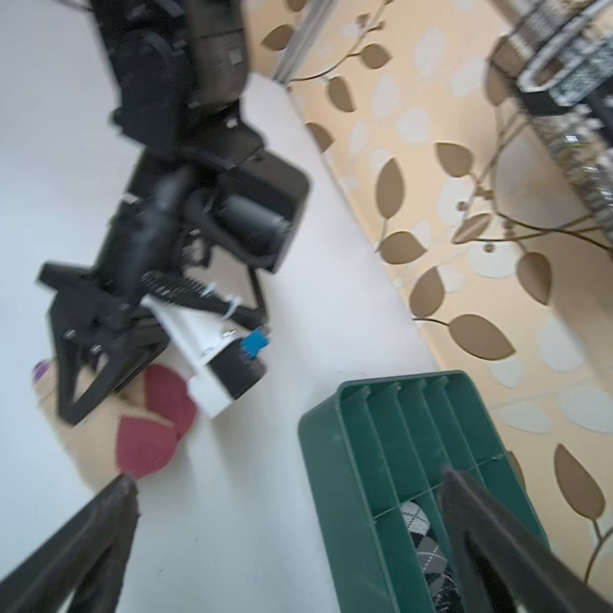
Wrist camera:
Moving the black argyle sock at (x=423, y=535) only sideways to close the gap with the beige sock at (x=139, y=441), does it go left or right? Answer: left
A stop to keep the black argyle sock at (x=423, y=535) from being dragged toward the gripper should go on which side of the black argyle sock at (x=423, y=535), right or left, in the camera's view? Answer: left
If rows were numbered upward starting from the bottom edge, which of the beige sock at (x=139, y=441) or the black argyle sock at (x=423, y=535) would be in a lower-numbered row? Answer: the black argyle sock
